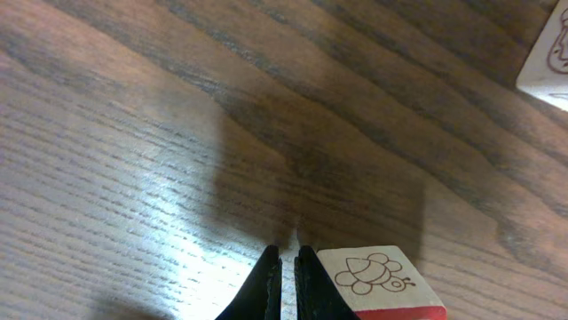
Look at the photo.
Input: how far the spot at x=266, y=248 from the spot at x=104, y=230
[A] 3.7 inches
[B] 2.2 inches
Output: B
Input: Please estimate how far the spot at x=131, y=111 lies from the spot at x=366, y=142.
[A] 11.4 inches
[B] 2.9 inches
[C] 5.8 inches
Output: B
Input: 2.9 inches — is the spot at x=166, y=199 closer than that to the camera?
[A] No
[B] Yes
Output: A
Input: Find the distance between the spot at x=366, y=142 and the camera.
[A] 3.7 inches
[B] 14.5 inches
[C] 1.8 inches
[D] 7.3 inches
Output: A
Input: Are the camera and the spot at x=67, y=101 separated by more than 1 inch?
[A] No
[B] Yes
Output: B
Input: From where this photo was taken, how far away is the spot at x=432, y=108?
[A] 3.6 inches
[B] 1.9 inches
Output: A
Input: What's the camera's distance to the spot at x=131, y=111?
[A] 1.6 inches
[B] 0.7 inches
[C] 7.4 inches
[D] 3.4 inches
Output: D
